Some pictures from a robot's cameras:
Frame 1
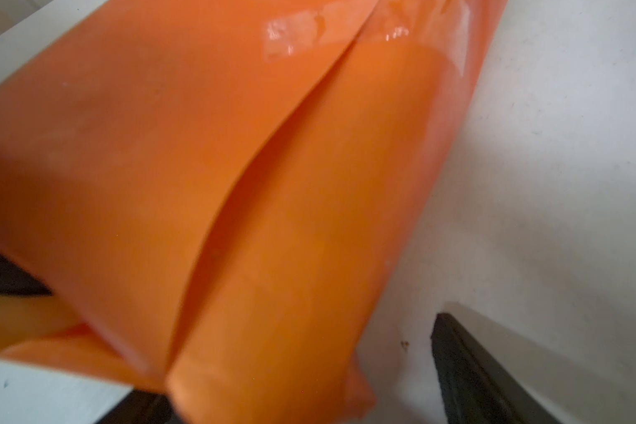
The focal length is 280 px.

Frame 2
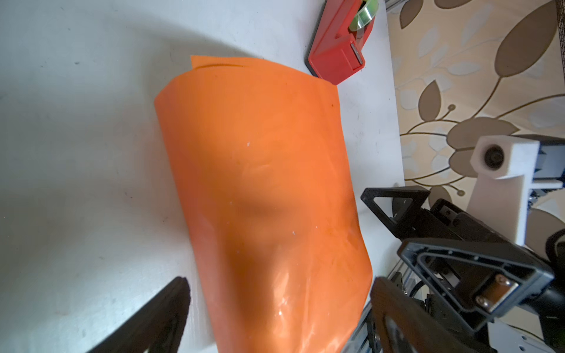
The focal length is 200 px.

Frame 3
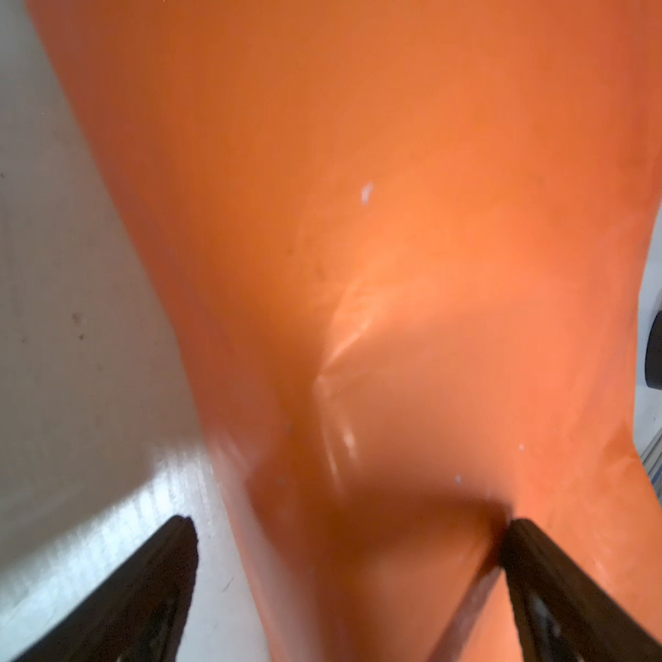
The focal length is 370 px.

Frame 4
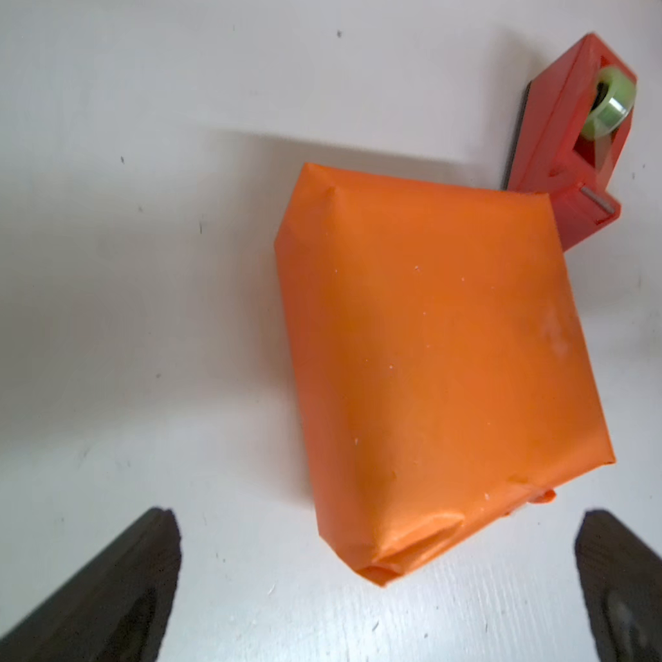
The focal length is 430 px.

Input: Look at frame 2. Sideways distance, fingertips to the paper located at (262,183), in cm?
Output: 1.0 centimeters to the left
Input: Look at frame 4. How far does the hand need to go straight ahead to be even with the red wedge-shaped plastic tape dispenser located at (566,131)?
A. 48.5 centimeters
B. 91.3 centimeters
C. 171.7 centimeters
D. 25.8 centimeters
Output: D.
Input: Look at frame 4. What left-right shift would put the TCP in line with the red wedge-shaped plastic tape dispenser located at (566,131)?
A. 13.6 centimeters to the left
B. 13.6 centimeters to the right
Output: B.
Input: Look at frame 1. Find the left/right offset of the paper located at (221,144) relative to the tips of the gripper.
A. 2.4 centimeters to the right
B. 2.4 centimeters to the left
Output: B.
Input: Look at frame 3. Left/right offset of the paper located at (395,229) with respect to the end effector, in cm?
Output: 0.7 centimeters to the right
